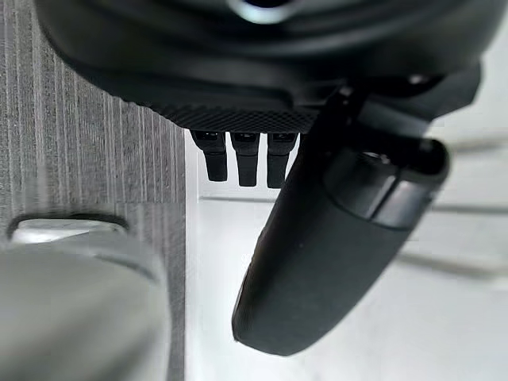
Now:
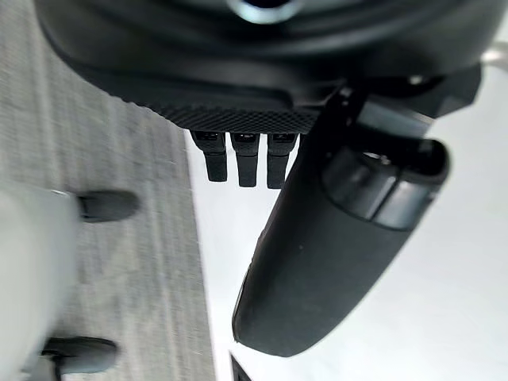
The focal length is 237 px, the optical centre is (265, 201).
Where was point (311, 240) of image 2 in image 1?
on the gripper
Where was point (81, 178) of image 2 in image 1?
[71, 196]
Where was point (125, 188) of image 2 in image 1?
[116, 210]
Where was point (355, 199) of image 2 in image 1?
on the gripper
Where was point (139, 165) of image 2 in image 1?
[132, 187]
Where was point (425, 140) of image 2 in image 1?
on the gripper
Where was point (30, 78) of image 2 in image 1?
[28, 87]
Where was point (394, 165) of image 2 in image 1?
on the gripper
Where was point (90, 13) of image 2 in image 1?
on the gripper
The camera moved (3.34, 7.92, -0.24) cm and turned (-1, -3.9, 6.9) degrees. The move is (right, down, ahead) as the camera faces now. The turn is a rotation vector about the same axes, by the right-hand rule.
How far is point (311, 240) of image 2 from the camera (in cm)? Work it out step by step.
In image 1: it moves with the camera, so can't triangulate
Depth by eye ≈ 5.1 cm
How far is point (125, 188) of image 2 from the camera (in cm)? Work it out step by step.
In image 1: (116, 210)
Lens distortion: small
With the camera's turn undone = (116, 210) rotated by (1, 3.9, -6.9) degrees = (140, 222)
Shift in y = 222 - 188 = 34 px
Pixels from centre = 222 - 201 = 21 px
Depth = (focal length * move down - pixels from centre * move ahead) / shift = (237 * 7.92 - 21 * (-0.24)) / 34 = (1877.04 - (-5.04)) / 34 = 1882.08 / 34 = 55.4 cm
